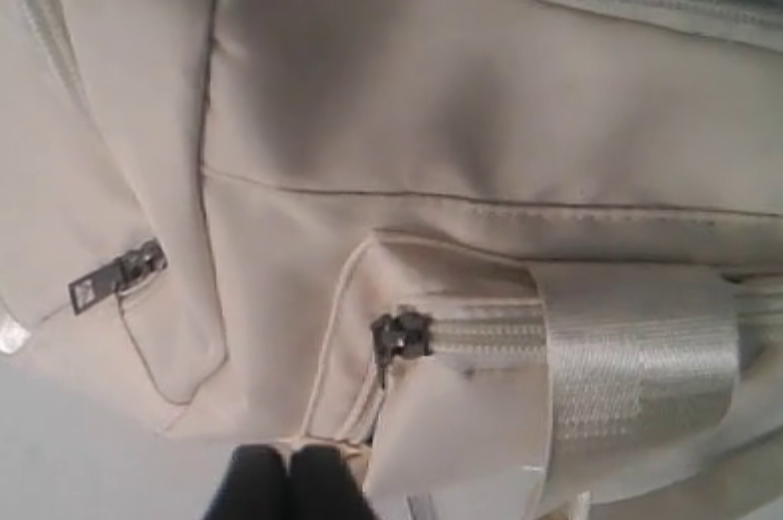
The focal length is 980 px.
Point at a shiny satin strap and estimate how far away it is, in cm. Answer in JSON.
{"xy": [643, 339], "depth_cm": 20.1}
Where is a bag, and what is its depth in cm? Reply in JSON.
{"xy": [265, 139], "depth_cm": 20.1}
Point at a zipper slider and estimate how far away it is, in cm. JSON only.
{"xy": [403, 335], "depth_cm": 20.5}
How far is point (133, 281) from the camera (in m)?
0.280
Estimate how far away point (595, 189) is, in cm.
21.3
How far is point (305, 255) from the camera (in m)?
0.215
